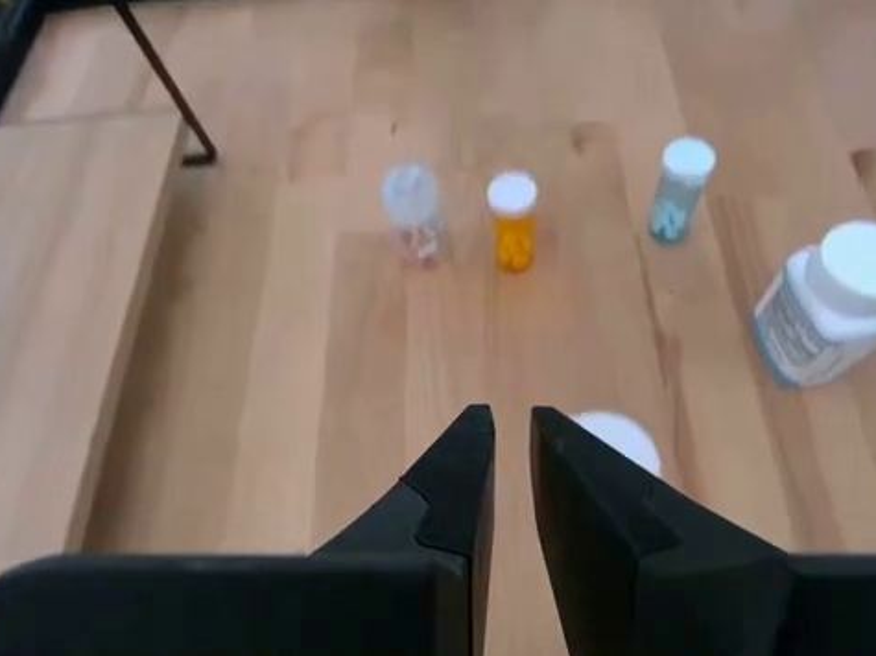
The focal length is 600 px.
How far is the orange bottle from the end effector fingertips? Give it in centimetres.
approximately 22.7cm
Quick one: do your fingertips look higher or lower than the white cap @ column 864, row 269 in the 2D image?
lower
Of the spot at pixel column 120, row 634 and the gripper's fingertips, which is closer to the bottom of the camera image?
the spot at pixel column 120, row 634
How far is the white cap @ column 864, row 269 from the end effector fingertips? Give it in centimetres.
approximately 21.6cm
